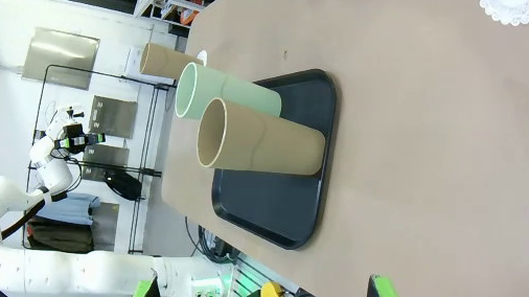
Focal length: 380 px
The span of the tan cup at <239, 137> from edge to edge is 2.8in.
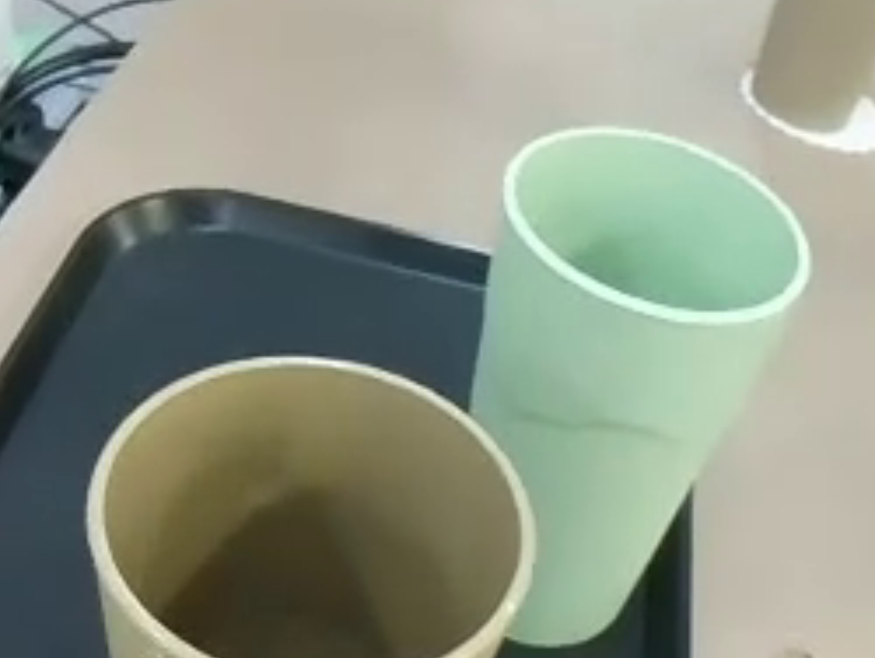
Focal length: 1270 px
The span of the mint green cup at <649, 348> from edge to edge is 2.9in.
